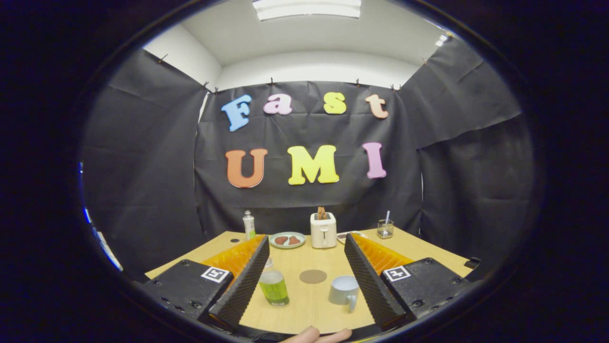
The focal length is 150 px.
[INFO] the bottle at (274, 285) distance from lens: 24 centimetres
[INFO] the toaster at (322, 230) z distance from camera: 67 centimetres
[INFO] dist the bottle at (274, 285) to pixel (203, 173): 101 centimetres
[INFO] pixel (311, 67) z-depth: 119 centimetres
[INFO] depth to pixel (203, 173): 92 centimetres
